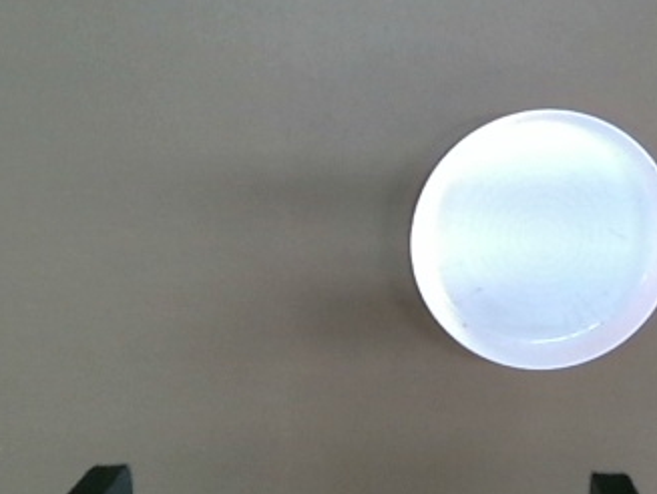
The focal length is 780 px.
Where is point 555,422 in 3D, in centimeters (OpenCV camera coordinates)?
(17.1, 13.3, 57.7)

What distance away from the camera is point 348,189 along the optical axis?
55.0cm

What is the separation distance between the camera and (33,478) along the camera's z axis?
24.67 inches

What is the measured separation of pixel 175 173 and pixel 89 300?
115mm

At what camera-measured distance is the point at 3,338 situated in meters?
0.602

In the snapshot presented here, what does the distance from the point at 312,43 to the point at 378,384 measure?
251 mm

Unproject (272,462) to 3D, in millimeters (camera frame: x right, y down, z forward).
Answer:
(-41, 163, 605)

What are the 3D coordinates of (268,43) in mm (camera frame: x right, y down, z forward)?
(-40, -139, 532)

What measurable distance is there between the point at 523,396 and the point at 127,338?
29.5 centimetres

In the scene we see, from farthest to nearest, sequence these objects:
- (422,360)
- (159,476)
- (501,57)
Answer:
(159,476), (422,360), (501,57)

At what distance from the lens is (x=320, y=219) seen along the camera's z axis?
558 mm

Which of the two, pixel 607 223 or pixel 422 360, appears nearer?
pixel 607 223

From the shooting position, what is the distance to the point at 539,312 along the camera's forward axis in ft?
1.807

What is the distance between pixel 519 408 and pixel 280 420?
0.179m

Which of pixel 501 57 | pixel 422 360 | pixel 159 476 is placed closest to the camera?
pixel 501 57

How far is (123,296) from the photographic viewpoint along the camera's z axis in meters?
0.585

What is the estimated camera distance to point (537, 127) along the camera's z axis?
51.6 cm

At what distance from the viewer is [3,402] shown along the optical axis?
61.4 cm

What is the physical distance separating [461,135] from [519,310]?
0.133 metres

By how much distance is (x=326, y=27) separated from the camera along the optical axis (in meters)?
0.525

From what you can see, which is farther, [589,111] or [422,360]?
[422,360]

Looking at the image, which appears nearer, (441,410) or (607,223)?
(607,223)

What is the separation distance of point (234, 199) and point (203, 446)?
0.191m
